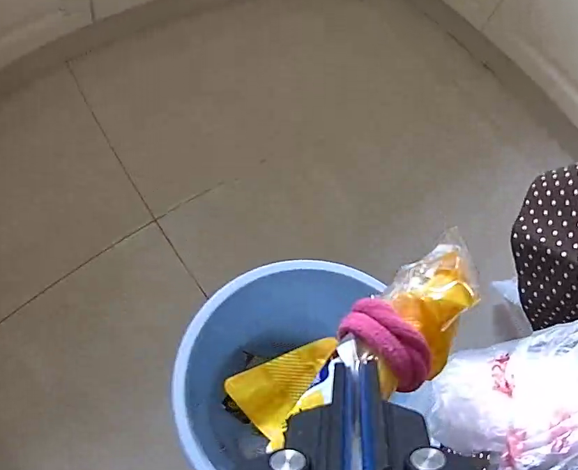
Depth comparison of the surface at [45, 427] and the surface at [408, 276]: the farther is the surface at [45, 427].
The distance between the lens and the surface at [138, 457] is 20 inches.
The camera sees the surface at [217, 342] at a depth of 16 inches.
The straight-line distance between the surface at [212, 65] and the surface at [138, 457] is 30 inches.
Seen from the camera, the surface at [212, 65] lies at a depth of 34 inches.
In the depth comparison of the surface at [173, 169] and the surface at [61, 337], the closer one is the surface at [61, 337].
